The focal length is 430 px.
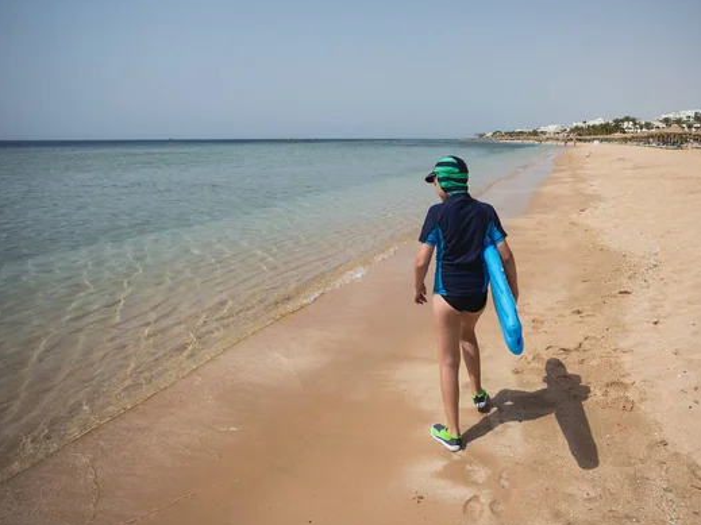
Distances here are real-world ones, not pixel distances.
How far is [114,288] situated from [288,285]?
9.79 ft

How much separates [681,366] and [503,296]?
229 cm

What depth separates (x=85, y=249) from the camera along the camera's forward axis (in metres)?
9.88

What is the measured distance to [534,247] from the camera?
30.5 feet

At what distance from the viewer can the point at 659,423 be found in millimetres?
3402

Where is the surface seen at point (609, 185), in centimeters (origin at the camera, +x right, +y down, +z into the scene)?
(1141, -339, 1945)

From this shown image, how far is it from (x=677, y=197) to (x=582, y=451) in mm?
12733

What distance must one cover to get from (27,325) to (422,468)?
571 centimetres

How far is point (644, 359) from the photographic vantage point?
14.0 feet

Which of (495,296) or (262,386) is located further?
(262,386)

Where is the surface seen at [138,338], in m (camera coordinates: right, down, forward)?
(-2.79, 0.99, 5.59)

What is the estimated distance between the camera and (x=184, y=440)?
11.8 ft

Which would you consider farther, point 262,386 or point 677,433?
point 262,386

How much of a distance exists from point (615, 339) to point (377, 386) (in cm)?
269

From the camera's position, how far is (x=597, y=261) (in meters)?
7.88

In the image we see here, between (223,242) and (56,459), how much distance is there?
7.46 m

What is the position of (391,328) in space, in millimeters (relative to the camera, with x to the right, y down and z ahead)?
(530, 873, 5725)

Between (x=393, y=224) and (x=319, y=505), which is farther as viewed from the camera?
(x=393, y=224)

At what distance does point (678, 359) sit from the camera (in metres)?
4.09

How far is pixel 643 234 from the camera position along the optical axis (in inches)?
364

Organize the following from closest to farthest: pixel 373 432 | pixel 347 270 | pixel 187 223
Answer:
pixel 373 432 → pixel 347 270 → pixel 187 223

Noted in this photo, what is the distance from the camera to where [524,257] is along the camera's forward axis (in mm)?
8556

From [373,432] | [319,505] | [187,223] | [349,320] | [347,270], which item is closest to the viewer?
[319,505]
